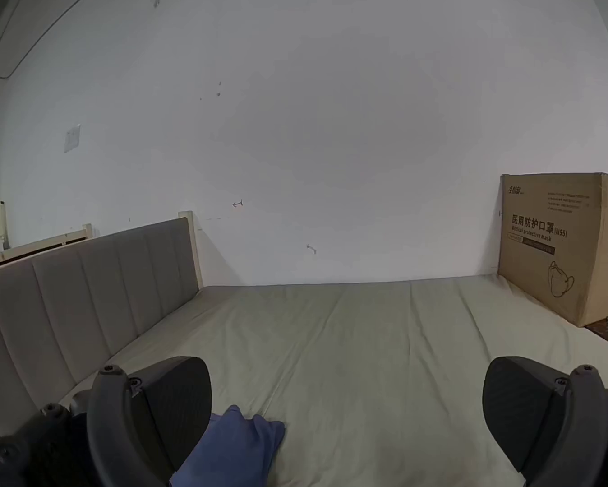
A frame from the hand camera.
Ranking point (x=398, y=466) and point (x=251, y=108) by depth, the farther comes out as point (x=251, y=108).
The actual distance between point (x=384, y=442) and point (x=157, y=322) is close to 878 mm.
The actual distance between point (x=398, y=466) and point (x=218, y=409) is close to 366 mm.
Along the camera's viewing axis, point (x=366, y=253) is 1116 mm out.
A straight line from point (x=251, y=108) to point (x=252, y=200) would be 429 mm long.
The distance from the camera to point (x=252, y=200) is 1152 mm.
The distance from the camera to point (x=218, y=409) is 453 mm.
